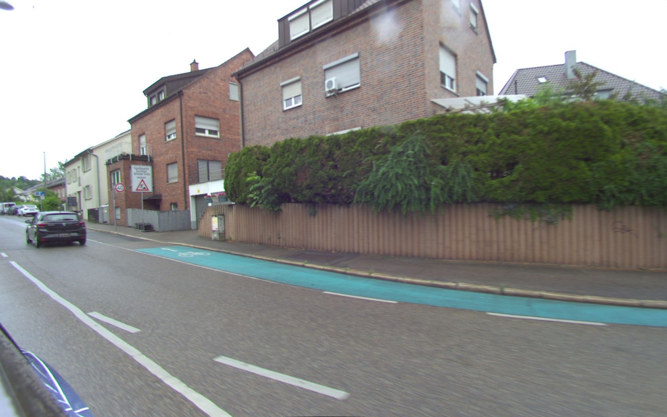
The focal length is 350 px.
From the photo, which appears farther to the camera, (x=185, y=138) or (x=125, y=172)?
(x=125, y=172)

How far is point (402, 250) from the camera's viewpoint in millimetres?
10329

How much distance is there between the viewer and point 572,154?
27.8ft

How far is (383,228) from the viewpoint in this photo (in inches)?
420

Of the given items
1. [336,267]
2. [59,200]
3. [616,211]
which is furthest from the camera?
[59,200]

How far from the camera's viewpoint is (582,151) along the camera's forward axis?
27.7 ft

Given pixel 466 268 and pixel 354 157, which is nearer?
pixel 466 268

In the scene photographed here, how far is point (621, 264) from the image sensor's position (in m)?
8.81

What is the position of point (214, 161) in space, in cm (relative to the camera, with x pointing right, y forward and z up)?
(-780, 2370, 302)

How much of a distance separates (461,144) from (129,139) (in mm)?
34614

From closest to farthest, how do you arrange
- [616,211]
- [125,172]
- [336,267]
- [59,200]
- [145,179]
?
[616,211]
[336,267]
[145,179]
[125,172]
[59,200]

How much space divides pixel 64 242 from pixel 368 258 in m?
12.1

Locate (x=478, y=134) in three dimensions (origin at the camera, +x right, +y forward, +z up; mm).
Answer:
(3975, 9184, 1872)

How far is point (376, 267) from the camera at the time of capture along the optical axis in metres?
9.40

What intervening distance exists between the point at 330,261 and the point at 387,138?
408cm

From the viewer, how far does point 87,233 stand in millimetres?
14411

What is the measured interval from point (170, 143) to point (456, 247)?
840 inches

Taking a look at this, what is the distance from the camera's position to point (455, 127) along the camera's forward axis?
9328 millimetres

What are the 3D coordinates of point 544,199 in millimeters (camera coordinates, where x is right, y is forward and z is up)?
(5564, 8908, 191)

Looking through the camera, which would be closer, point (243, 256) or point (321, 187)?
point (321, 187)

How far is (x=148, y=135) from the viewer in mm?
26631

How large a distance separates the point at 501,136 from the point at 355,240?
510cm

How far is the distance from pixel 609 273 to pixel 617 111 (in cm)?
383
